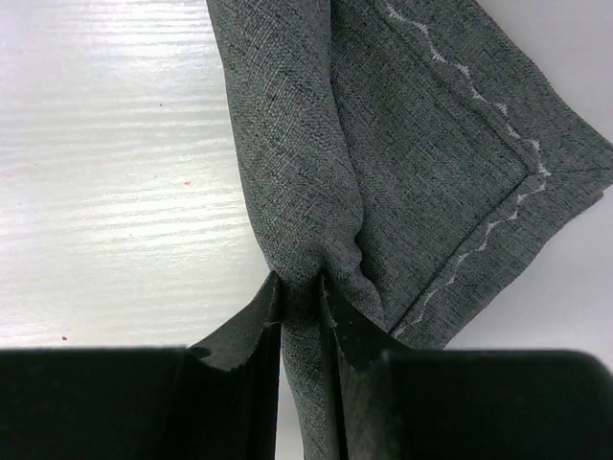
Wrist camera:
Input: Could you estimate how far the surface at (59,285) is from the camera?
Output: Looks like 17.0 cm.
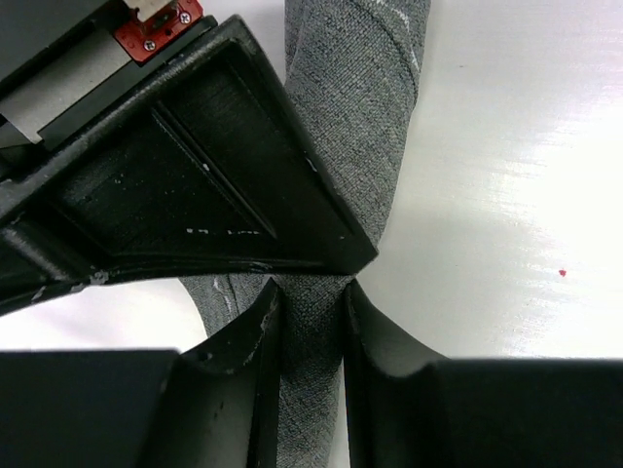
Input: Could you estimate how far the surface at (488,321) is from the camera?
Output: Looks like 13.4 cm.
